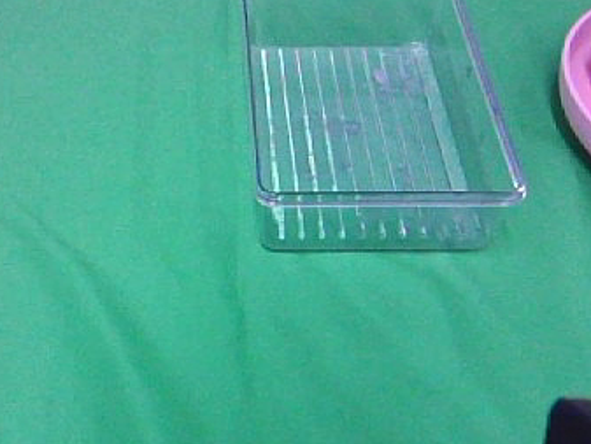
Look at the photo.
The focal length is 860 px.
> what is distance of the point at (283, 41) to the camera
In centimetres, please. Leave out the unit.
57.9
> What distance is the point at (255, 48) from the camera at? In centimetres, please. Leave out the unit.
57.5
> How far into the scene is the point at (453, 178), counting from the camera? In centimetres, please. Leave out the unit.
51.1
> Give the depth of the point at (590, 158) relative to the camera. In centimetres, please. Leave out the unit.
53.3
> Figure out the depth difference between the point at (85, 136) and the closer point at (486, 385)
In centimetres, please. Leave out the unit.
8.4
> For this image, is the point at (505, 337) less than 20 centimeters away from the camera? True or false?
false
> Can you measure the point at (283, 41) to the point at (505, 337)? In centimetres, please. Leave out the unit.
25.0
